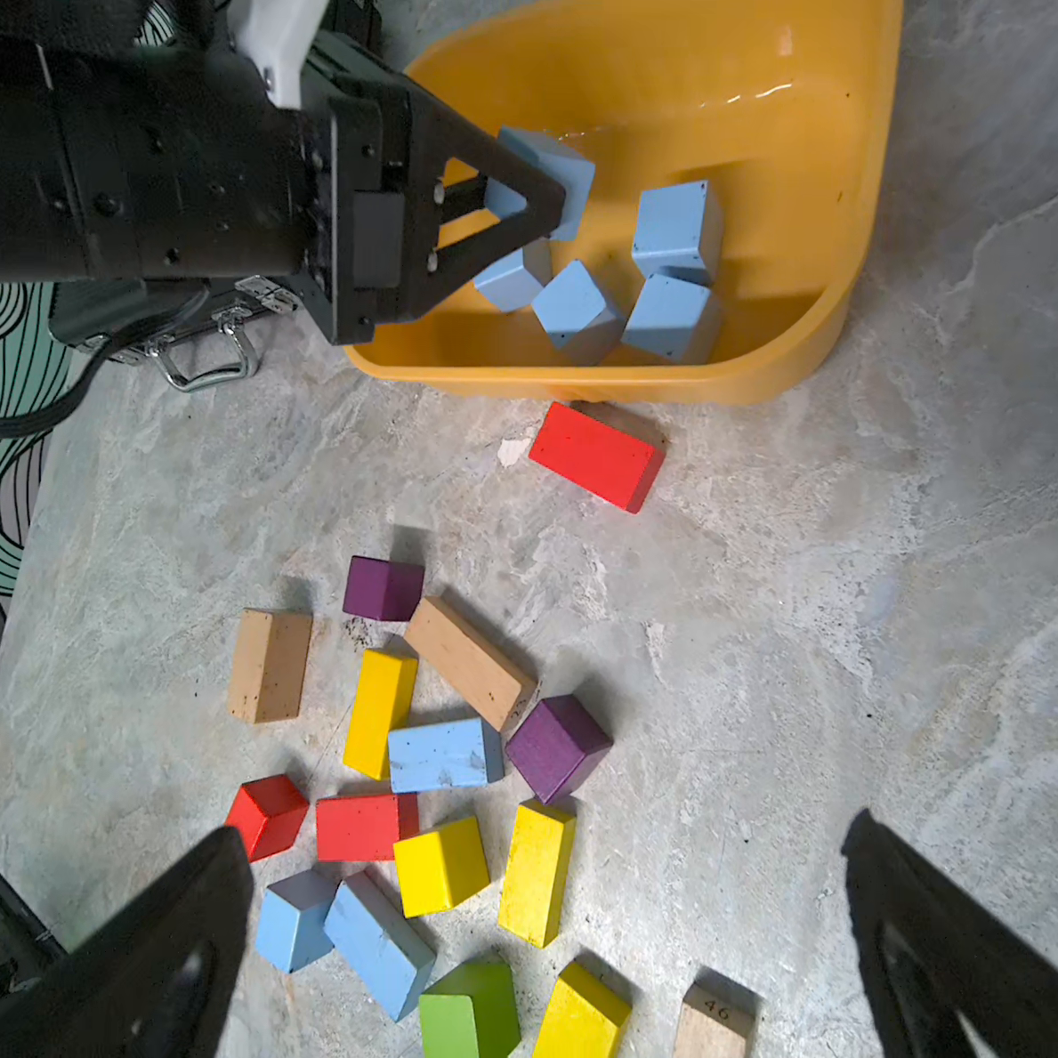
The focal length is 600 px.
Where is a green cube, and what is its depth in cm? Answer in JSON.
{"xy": [467, 1011], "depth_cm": 25.4}
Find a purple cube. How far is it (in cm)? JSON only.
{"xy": [556, 748], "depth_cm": 25.1}
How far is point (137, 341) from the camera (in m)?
0.462
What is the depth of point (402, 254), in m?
0.195
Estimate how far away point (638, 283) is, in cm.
29.7
